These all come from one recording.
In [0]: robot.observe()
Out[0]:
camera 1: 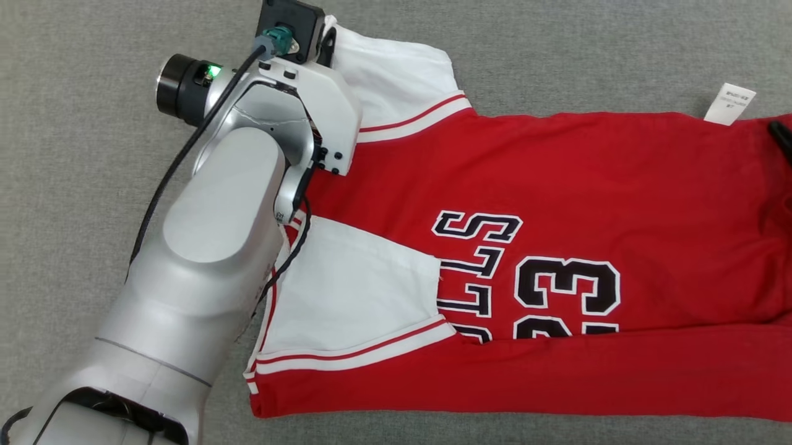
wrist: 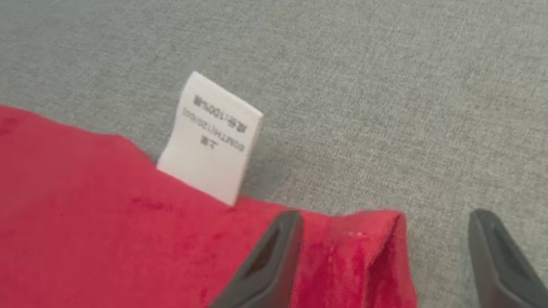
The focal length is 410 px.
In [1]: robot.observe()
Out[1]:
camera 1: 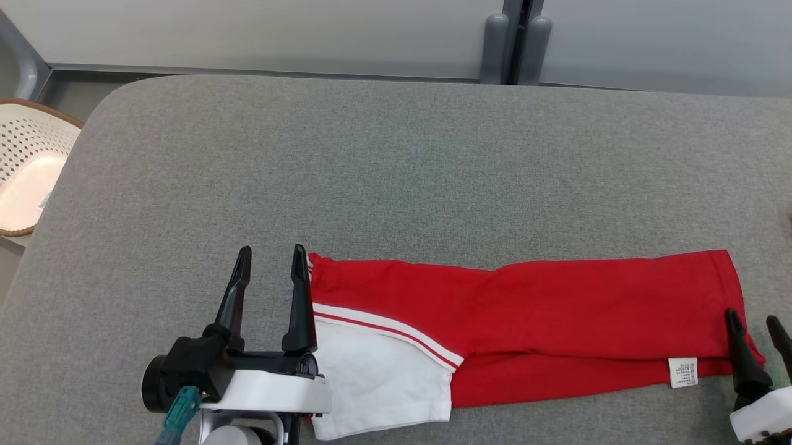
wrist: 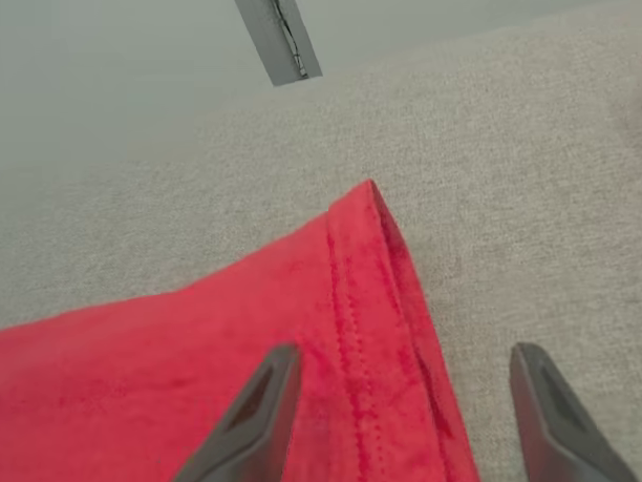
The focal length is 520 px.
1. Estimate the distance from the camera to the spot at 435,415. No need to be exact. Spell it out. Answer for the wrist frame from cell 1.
four inches
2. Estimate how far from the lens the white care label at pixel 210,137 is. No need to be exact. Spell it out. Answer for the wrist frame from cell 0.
five inches
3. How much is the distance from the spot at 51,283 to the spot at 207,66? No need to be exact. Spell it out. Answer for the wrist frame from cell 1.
twenty inches
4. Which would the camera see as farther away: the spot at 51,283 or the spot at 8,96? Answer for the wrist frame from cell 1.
the spot at 8,96
